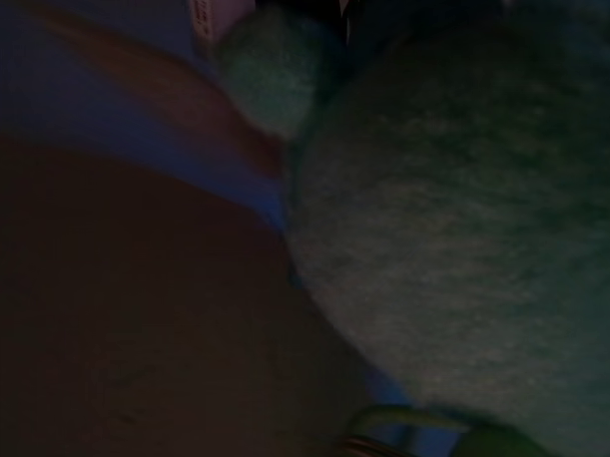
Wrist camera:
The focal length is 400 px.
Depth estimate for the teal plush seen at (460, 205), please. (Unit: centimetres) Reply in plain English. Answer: Measured from the camera, the teal plush seen at (460, 205) is 6 centimetres away.
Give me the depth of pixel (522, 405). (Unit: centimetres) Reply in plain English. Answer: Looking through the camera, pixel (522, 405) is about 6 centimetres away.
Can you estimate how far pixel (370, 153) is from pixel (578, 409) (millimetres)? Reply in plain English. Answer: The segment joining pixel (578, 409) and pixel (370, 153) has a length of 51 millimetres.
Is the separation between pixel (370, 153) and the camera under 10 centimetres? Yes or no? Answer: yes
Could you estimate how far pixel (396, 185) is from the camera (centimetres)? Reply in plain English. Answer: Measured from the camera, pixel (396, 185) is 6 centimetres away.
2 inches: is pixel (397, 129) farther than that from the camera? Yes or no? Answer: yes
